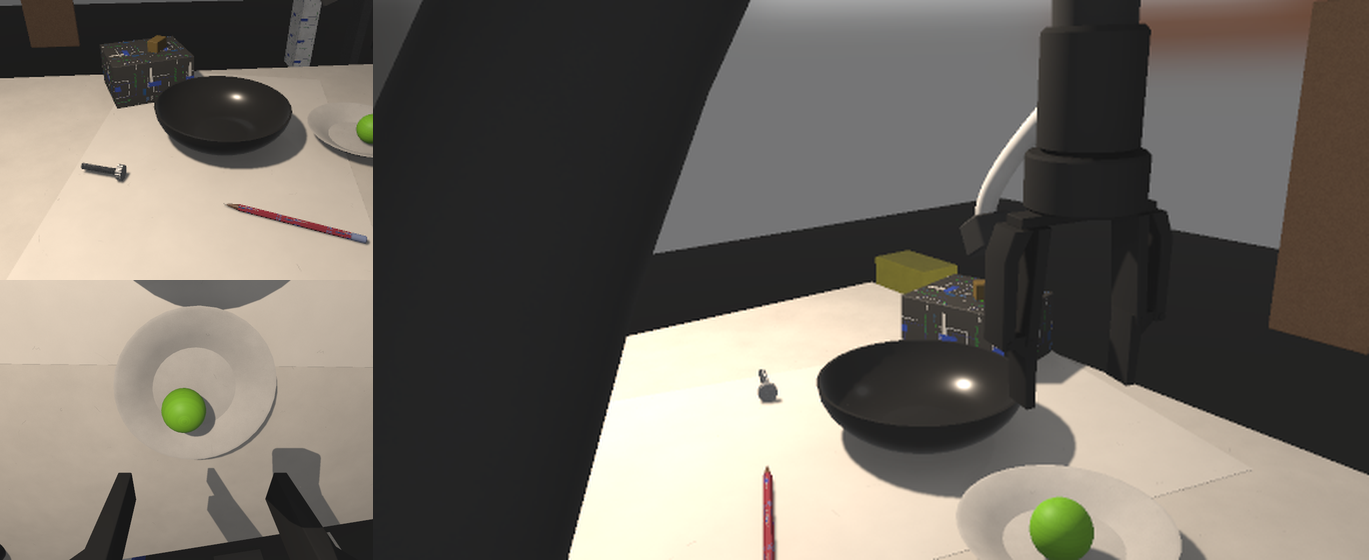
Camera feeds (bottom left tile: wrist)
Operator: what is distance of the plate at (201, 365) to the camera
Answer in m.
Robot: 0.184 m
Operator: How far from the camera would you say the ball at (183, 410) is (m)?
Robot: 0.163 m
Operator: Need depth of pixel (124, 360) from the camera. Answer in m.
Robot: 0.165 m
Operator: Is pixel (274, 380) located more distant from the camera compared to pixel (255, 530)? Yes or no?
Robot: no
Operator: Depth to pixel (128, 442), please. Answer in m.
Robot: 0.228 m
